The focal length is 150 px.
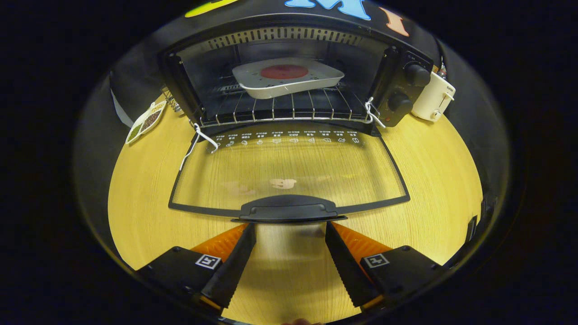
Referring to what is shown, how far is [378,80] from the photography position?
132mm

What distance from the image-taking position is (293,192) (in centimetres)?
15.8

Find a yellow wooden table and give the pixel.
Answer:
(135,212)

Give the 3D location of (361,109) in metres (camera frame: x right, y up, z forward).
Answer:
(0.100, 0.090, 0.180)

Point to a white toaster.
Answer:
(432, 97)

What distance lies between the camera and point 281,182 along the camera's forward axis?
0.540 ft

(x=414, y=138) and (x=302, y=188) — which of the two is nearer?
(x=302, y=188)

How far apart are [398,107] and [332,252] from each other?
8.85 inches

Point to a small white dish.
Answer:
[145, 122]

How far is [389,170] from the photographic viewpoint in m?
0.17

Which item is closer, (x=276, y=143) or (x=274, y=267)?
(x=274, y=267)

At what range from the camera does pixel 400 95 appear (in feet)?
0.45

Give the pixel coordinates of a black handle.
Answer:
(289, 210)

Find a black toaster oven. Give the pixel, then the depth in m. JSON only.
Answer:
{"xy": [397, 90], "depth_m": 0.133}

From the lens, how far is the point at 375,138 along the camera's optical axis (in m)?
0.21

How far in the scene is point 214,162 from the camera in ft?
0.58

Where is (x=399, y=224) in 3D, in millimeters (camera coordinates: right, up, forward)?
(136, -88, 132)

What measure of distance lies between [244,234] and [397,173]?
212 millimetres

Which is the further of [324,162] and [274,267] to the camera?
[324,162]

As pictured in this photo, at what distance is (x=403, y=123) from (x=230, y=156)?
34.9cm

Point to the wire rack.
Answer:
(289, 110)

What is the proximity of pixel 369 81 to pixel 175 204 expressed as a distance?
0.33m

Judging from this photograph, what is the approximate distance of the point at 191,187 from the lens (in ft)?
0.51
